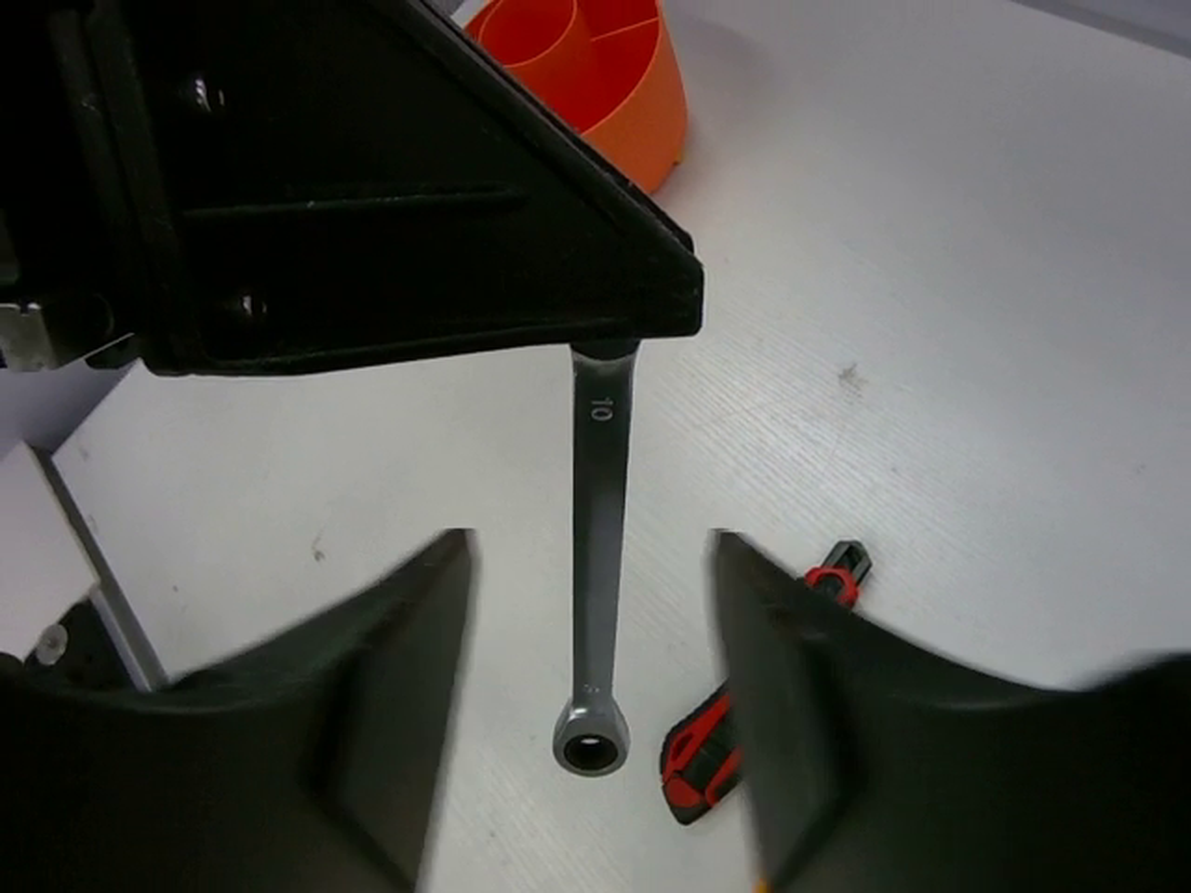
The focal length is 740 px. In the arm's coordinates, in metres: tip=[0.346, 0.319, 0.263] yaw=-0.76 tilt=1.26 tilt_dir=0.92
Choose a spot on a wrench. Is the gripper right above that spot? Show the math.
Wrench: pixel (609, 363)
Where the gripper would land: (757, 662)
Gap right in the image: about 0.013 m (measured in the arm's xy plane; from this camera angle, the point appears left of the landing spot)
Gap up in the image: about 0.025 m
Image right, in the arm's axes = (cos(yaw), sin(yaw)) = (cos(-0.76), sin(-0.76)) = (0.725, -0.689)
Image up, in the arm's axes = (-sin(yaw), cos(yaw)) = (0.689, 0.725)
Move = gap right * image right + gap up * image up = 0.013 * (0.725, -0.689) + 0.025 * (0.689, 0.725) = (0.027, 0.009) m
Goal = tip + move = (0.346, 0.319) + (0.027, 0.009) = (0.373, 0.328) m
Distance to move = sqrt(0.027^2 + 0.009^2) = 0.028 m
Lined up (within 0.02 m)? 0.028 >= 0.02, so no
